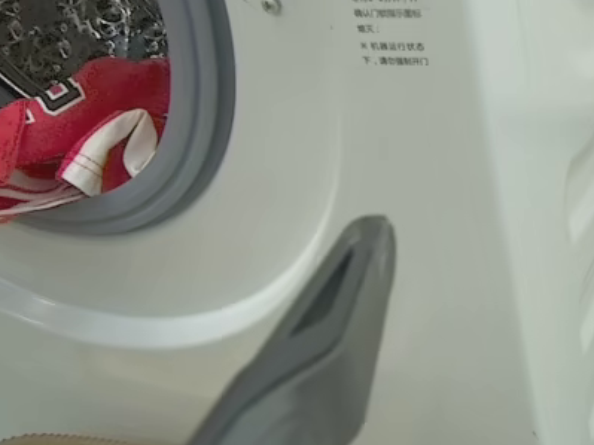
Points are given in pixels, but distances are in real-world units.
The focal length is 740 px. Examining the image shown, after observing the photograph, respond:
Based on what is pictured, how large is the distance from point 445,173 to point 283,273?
0.448 feet

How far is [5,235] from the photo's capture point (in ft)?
1.76

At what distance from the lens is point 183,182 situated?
415 millimetres

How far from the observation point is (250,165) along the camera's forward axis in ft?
1.27

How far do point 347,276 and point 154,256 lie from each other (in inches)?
15.11

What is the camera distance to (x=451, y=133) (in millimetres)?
292

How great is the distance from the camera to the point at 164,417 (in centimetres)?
54.5

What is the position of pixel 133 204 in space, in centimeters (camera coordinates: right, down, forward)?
(-8.9, -1.0, 44.4)

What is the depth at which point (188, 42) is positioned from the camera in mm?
354

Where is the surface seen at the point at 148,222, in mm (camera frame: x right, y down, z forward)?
(-83, 0, 454)

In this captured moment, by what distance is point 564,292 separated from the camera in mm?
406

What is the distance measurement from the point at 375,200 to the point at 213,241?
134mm

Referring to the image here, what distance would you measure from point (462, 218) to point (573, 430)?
219 millimetres

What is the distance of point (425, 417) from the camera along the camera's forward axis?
1.356 ft

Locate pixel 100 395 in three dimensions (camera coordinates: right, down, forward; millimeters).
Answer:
(-135, 121, 565)

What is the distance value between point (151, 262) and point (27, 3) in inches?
8.11

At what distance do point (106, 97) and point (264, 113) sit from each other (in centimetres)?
12.6

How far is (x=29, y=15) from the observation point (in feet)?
1.82
